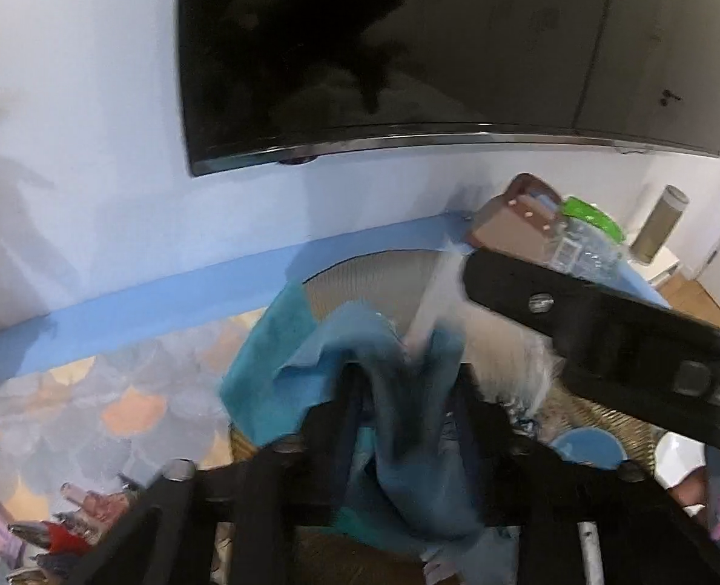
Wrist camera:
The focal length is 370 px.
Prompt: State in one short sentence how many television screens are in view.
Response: There is one television screen in view.

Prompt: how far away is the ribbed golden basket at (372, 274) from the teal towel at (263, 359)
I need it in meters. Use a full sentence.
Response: A straight line from the teal towel at (263, 359) to the ribbed golden basket at (372, 274) would be 0.111m long.

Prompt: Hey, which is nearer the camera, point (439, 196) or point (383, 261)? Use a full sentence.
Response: Looking at point (439, 196) and point (383, 261), what sits nearer the lens is point (383, 261).

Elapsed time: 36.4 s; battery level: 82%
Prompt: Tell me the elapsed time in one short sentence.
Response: The elapsed time is 36.4 s.

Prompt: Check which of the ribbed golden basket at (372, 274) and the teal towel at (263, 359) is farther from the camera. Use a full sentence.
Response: In terms of distance to the camera, between the ribbed golden basket at (372, 274) and the teal towel at (263, 359) the larger belongs to the ribbed golden basket.

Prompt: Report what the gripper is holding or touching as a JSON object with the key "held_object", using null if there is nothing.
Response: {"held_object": "blue cloth"}

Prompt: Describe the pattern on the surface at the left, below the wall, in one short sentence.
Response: It has a pattern of overlapping fish-scale shapes in grey, orange and yellow.

